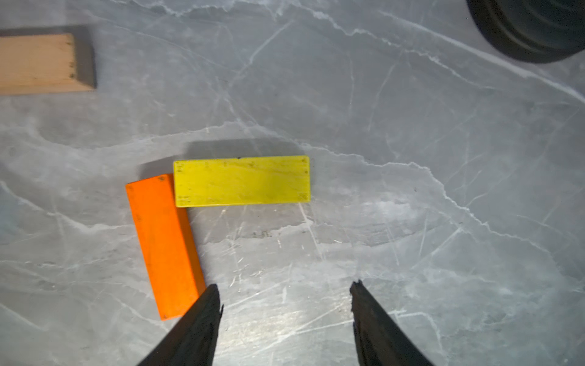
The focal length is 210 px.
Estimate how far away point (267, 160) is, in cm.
13.7
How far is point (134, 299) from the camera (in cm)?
15.3
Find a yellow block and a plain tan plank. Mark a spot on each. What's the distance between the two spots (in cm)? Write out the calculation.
Yellow block: pixel (273, 179), depth ≈ 13.7 cm
Plain tan plank: pixel (47, 62), depth ≈ 13.2 cm
Difference in the image plane ≈ 16.2 cm
Depth difference = 13.7 − 13.2 = 0.5 cm
Total distance = √(difference in the image plane² + depth difference²) = √(16.2² + 0.5²) = 16.2 cm
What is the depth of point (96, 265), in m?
0.152
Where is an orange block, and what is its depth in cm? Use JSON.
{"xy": [163, 227], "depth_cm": 13.7}
